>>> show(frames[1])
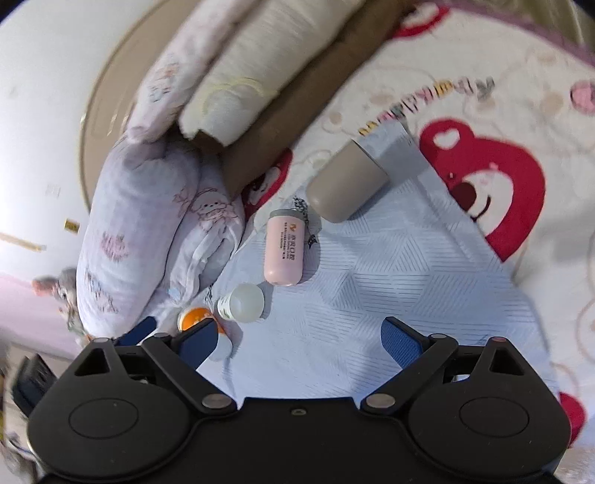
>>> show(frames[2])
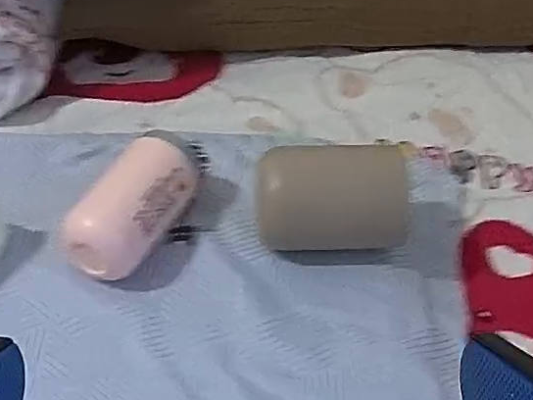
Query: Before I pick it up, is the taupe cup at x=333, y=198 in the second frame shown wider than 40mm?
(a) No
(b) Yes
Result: b
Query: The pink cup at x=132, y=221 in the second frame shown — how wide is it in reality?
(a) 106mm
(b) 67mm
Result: b
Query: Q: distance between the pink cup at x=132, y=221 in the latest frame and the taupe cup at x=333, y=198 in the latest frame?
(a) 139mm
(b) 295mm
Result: a
